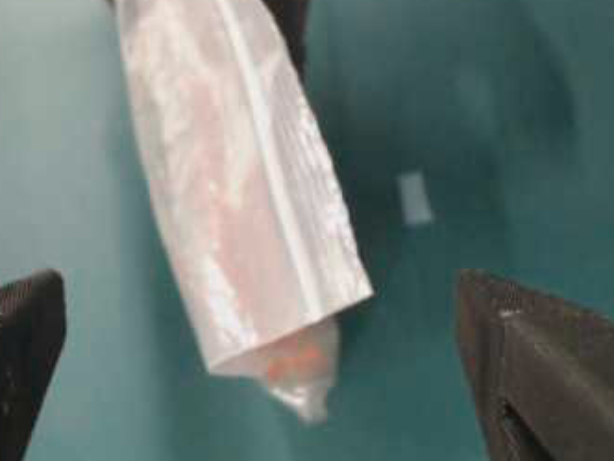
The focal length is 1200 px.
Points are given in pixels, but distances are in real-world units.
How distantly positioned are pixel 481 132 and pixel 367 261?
0.204 feet

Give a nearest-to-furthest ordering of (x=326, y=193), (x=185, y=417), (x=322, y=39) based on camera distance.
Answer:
1. (x=326, y=193)
2. (x=185, y=417)
3. (x=322, y=39)

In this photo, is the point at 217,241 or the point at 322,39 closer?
the point at 217,241

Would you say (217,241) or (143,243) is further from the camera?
(143,243)

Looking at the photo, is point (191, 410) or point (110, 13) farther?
point (110, 13)

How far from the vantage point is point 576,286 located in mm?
405

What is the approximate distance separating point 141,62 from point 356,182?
0.585ft

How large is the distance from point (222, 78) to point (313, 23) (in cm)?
21.6

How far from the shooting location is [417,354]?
0.401 meters

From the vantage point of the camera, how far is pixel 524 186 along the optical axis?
0.418 meters

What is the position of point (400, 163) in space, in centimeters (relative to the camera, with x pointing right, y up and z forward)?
(3.3, 2.3, 42.3)

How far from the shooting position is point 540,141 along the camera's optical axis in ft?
1.387

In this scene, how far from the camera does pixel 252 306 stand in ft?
0.749

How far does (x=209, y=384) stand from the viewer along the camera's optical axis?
401 mm

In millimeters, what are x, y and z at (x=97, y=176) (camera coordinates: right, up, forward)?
(-75, 19, 428)

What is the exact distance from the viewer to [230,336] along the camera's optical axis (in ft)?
0.764

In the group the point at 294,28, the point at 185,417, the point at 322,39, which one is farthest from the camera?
the point at 322,39

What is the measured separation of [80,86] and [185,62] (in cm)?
20.9

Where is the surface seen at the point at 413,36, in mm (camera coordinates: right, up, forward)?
(38, 70, 439)

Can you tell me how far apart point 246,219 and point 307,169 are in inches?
0.64

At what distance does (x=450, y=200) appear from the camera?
418 mm

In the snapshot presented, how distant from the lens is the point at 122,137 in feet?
1.418

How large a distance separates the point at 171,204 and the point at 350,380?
0.553 feet
